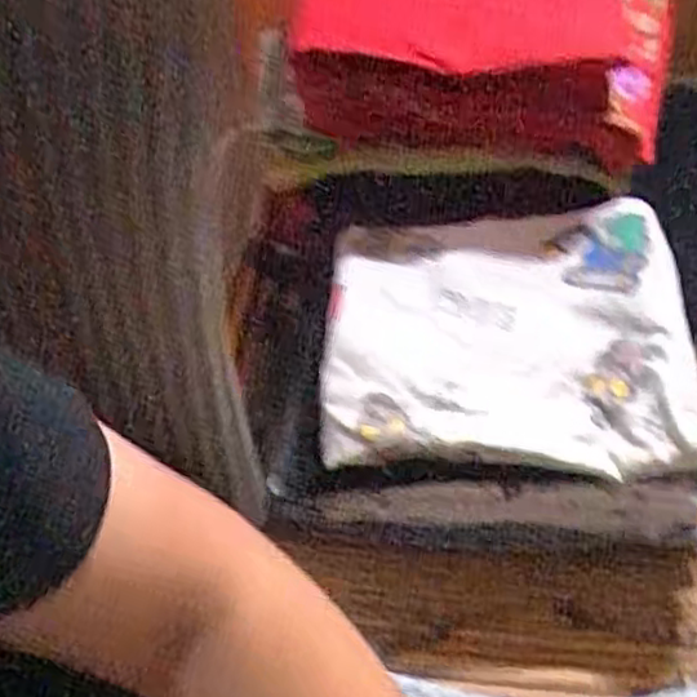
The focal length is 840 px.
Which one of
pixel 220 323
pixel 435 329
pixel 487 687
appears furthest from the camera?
pixel 435 329

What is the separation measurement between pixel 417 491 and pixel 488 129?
255 millimetres

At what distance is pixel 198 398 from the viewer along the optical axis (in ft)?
1.442

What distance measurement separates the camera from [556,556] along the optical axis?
0.543 metres

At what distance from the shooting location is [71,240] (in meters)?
0.382

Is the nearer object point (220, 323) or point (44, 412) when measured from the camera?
point (44, 412)

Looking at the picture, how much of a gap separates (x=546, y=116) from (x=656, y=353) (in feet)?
0.584

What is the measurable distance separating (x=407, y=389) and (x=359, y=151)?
19.6 centimetres

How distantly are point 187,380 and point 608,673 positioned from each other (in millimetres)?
299

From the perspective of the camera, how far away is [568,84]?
0.533 metres

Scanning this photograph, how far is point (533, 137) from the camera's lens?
580 mm

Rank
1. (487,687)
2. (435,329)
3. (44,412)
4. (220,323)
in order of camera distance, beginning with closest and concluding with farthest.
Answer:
(44,412), (220,323), (487,687), (435,329)

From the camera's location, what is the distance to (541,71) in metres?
0.527

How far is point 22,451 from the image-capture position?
30.2 centimetres

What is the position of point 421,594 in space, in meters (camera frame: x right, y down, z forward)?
(0.046, 0.155, 0.523)

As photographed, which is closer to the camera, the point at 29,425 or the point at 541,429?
the point at 29,425

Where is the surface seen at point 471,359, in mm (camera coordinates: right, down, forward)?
(78, 7, 529)

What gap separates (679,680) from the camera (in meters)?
0.481

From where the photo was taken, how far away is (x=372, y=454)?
0.486 m

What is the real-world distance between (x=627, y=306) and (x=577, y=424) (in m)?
0.080

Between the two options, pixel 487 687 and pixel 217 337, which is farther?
pixel 487 687

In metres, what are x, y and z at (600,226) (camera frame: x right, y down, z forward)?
(0.163, -0.078, 0.546)

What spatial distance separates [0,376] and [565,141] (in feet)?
1.380
